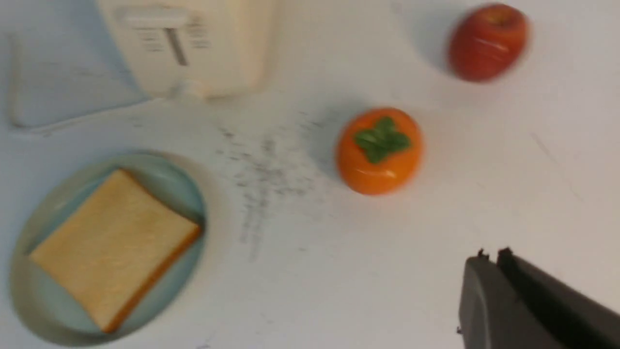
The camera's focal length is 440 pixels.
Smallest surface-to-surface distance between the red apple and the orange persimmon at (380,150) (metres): 0.09 meters
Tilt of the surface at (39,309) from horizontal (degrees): 29 degrees
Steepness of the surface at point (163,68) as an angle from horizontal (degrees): 88 degrees
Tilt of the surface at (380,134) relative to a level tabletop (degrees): 6 degrees
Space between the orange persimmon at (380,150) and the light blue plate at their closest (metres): 0.14 meters
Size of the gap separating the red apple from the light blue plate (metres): 0.29 meters
